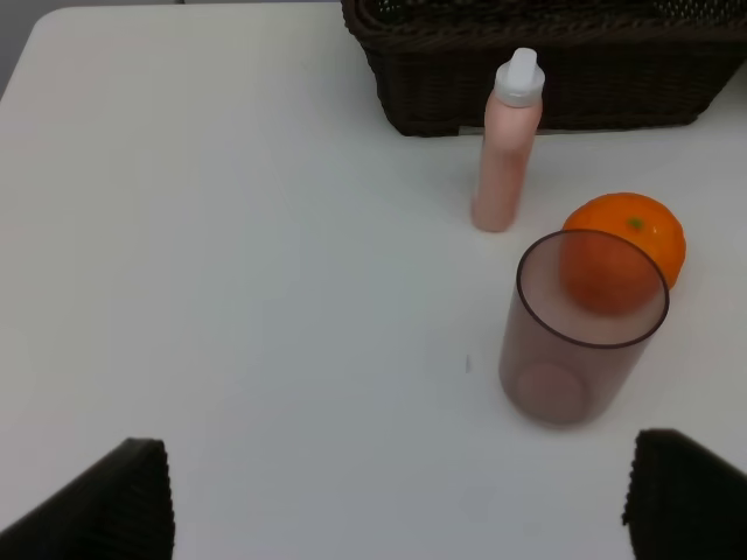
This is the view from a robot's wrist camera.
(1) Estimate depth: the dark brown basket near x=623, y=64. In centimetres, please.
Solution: Roughly 47.8 centimetres.
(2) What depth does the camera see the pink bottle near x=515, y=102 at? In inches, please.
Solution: I'd say 16.1 inches.
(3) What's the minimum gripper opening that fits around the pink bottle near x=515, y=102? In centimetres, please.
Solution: Around 2.9 centimetres across.
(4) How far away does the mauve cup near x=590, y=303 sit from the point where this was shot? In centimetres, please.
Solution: Maybe 37.8 centimetres.
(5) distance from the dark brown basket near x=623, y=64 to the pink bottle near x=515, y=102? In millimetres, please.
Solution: approx 117 millimetres
